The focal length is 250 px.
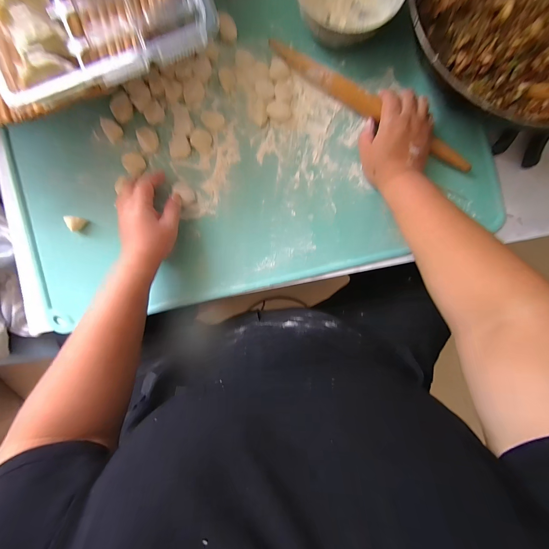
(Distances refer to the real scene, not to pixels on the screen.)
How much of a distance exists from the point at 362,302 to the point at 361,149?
0.842 feet

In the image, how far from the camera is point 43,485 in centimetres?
19.0

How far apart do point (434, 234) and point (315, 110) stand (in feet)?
0.805

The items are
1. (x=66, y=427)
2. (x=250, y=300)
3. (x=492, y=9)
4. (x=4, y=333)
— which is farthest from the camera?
(x=250, y=300)

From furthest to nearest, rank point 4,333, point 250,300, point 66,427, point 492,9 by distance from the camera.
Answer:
1. point 250,300
2. point 4,333
3. point 492,9
4. point 66,427

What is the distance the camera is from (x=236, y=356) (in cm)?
29.7

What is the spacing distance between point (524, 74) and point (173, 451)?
0.523 m

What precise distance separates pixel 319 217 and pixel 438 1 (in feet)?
0.943

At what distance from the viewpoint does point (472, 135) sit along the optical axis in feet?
1.172

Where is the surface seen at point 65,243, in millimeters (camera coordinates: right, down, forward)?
(-320, -47, 380)

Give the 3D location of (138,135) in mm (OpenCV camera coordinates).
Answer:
(-195, -199, 356)

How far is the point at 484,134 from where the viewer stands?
358 millimetres

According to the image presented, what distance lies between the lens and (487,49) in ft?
0.952

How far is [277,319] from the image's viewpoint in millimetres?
362

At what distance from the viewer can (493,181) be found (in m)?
0.358

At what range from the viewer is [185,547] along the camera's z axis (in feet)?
0.428

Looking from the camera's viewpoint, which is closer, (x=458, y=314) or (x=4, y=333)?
(x=458, y=314)

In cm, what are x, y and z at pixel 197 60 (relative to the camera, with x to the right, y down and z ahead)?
(-11.0, -30.6, 35.5)

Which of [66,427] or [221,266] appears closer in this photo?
[66,427]

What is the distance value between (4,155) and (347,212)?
1.721 feet

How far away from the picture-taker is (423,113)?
12.46 inches

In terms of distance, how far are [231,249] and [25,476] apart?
11.65 inches

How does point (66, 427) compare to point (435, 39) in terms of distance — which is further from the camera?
point (435, 39)
